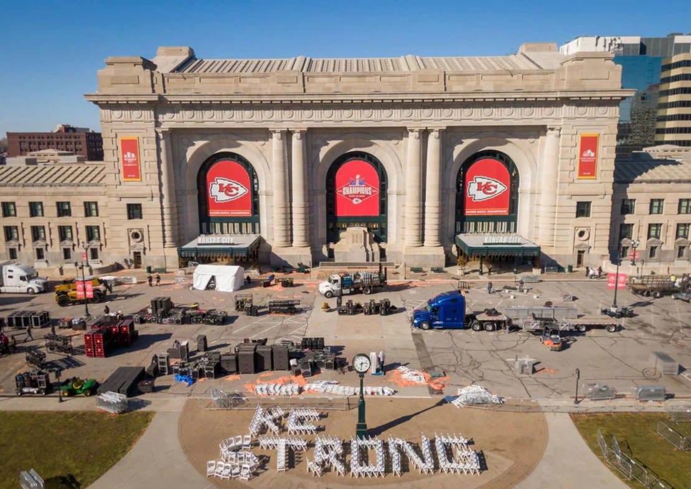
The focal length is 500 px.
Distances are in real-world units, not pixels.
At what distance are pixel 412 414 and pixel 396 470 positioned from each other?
16.0 feet

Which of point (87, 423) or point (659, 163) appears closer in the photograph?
point (87, 423)

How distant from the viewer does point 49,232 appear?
57.8m

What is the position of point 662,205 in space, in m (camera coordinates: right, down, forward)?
(35.35, -4.34, 55.47)

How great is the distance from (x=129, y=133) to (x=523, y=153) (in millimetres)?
42657

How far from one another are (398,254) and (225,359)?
30.8 m

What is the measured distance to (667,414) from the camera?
25.4 metres

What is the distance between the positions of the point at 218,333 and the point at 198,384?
843cm

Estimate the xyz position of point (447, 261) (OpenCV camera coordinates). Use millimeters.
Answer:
(11728, 1961, 57000)

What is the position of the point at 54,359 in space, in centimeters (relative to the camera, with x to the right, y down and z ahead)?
(-1900, 754, 3250)

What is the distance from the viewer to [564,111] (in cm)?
5169

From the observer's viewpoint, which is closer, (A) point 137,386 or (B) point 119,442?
(B) point 119,442

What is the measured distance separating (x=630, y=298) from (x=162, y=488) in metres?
42.0

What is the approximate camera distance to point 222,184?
56906 mm

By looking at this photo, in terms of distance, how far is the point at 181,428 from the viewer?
2417cm

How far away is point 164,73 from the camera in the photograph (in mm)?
55031

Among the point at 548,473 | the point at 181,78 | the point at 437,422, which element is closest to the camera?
the point at 548,473

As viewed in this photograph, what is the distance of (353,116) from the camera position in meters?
53.3

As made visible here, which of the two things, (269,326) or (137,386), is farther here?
(269,326)

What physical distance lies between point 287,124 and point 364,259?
17.1 metres

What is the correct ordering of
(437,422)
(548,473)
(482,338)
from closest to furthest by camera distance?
(548,473) → (437,422) → (482,338)

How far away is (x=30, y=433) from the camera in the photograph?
78.7 ft

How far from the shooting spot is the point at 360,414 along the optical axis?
2273cm
